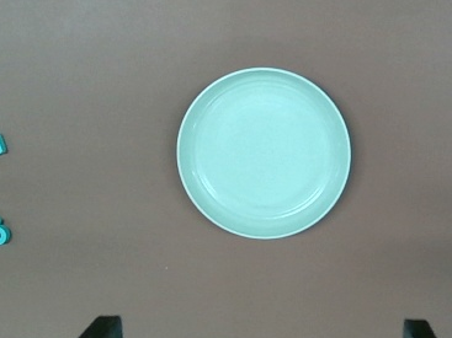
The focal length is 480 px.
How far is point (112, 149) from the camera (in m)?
0.57
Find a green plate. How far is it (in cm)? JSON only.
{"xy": [264, 141], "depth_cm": 56.2}
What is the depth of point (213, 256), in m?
0.59
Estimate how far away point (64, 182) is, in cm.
58.1
